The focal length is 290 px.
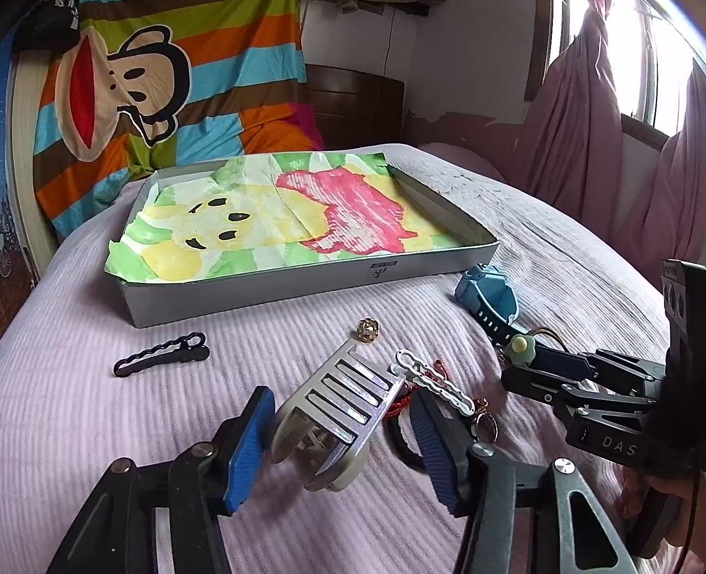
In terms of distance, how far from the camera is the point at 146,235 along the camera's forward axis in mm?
212

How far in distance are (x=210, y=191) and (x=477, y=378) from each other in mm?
338

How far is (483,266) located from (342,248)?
0.127 m

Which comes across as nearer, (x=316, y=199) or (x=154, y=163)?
(x=316, y=199)

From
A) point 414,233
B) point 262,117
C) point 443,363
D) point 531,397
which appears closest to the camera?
point 531,397

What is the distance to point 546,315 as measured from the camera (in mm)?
228

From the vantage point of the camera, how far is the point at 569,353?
0.532ft

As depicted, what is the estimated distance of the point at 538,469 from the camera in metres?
0.061

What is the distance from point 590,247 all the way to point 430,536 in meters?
0.446

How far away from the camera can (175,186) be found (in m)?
0.301

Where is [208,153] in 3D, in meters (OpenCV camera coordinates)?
(-0.545, -0.530, 0.950)

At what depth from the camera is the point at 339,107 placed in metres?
1.417

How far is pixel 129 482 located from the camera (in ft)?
0.155

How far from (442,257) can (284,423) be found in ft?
0.652

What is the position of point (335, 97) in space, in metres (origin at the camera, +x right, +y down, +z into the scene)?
(-0.087, -1.056, 1.378)

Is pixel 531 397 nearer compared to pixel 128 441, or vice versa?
pixel 128 441

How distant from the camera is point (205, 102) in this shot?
38.47 inches

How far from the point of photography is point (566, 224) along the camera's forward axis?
0.395 metres

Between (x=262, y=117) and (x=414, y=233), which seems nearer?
(x=414, y=233)

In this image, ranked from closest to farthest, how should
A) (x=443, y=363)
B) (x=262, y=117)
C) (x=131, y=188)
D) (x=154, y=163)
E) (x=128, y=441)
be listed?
(x=128, y=441)
(x=443, y=363)
(x=131, y=188)
(x=154, y=163)
(x=262, y=117)

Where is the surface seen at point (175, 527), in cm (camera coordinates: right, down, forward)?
(-3.8, 5.0, 3.7)

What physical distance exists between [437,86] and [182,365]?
177.8 centimetres

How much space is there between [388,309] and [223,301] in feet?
0.366
